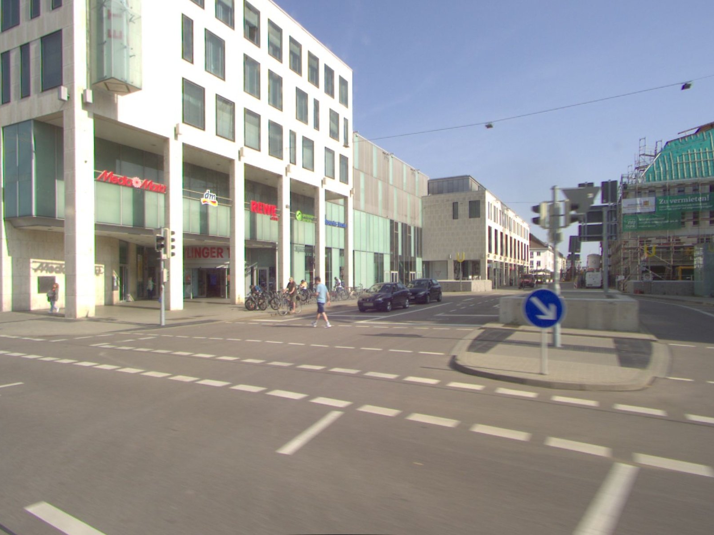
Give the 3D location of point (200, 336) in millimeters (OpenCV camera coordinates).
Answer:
(-4683, 1993, 12834)

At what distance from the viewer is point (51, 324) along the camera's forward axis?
1655 centimetres

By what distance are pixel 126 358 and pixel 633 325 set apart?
13.0 m

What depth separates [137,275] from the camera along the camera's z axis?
1294 inches

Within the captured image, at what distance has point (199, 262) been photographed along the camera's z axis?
34.6 m

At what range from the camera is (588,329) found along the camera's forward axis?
13.0 m

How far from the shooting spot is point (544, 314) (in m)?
6.82

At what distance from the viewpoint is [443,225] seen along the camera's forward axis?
225 ft

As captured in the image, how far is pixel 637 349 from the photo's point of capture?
10.4m

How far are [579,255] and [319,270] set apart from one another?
65.4 feet

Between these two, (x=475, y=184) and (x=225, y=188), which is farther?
(x=475, y=184)

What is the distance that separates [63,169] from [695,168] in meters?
65.8

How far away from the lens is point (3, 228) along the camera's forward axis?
2161 cm

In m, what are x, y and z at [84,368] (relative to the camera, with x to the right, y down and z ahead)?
(-5.01, 1.78, 7.80)

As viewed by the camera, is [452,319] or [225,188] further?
[225,188]

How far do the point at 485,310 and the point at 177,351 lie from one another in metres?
15.5

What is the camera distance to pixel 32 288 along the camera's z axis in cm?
2281

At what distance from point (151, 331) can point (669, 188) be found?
201 ft

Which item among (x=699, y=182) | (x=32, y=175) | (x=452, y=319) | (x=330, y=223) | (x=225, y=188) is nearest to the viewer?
(x=452, y=319)

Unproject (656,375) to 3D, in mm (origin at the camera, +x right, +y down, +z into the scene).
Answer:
(5097, 1775, 7672)

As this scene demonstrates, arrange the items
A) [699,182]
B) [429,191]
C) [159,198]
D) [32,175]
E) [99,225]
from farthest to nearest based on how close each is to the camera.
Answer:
1. [429,191]
2. [699,182]
3. [159,198]
4. [99,225]
5. [32,175]

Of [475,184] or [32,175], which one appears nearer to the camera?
[32,175]

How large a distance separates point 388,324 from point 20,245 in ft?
65.8
